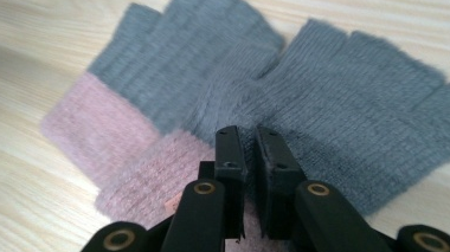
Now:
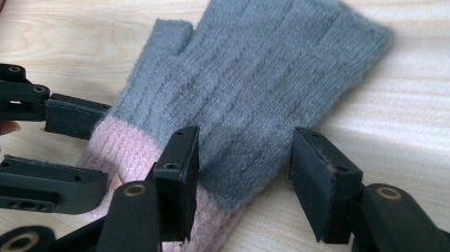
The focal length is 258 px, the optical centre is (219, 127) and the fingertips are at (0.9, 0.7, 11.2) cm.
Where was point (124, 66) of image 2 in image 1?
[80, 25]
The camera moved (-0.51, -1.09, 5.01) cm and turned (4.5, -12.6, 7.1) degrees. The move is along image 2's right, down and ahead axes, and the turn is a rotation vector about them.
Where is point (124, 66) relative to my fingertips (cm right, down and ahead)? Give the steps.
Match in image 1: (80, 25)
Lens distortion: small, but there's too little parallax to triangulate reliably
Estimated depth ≈ 18.9 cm
Right of the camera = (x - centre x) * depth / focal length = (124 - 219) * 18.9 / 258 = -7.0 cm
Down from the camera = (y - centre y) * depth / focal length = (66 - 127) * 18.9 / 258 = -4.5 cm
From the fingertips = (right, down, depth) - fingertips = (-7.0, -4.5, 18.9) - (0.9, 0.7, 11.2) = (-7.9, -5.2, 7.7) cm
Between the fingers? no
